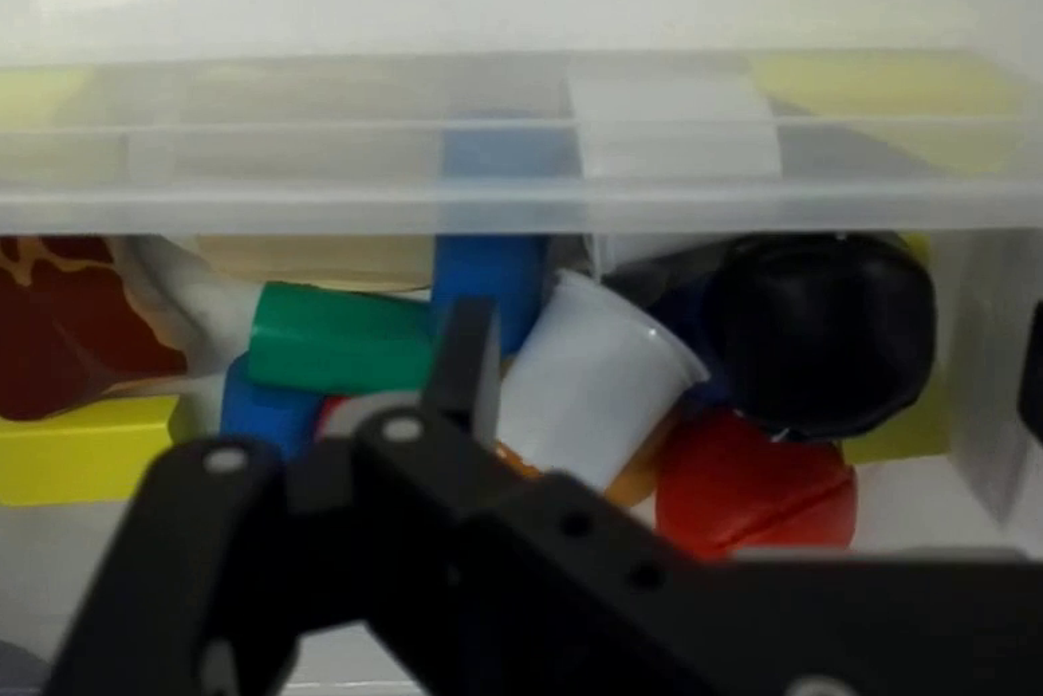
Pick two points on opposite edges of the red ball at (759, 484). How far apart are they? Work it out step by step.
Actual span ≈ 5.7 cm
Edge pixels: (654, 484), (855, 484)
Apparent span = 855 - 654 = 201 px
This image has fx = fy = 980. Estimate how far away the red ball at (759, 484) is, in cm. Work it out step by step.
Depth = focal length * actual span / apparent span = 980 * 5.7 / 201 = 27.8 cm
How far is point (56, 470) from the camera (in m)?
0.28
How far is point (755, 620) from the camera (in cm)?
7.7
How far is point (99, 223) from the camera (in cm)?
13.5
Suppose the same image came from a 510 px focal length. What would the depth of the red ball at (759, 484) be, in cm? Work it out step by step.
Depth = focal length * actual span / apparent span = 510 * 5.7 / 201 = 14.5 cm
